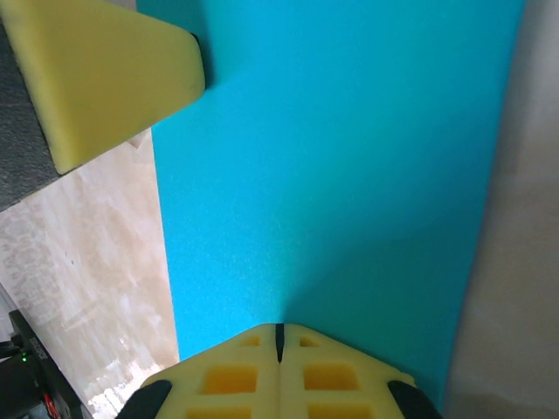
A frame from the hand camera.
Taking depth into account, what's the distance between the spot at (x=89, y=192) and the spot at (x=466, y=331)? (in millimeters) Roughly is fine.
165mm
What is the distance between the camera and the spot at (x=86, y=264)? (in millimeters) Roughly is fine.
The spot at (x=86, y=264) sits about 198mm away.
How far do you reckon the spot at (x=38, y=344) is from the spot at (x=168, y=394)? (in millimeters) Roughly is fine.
~431mm
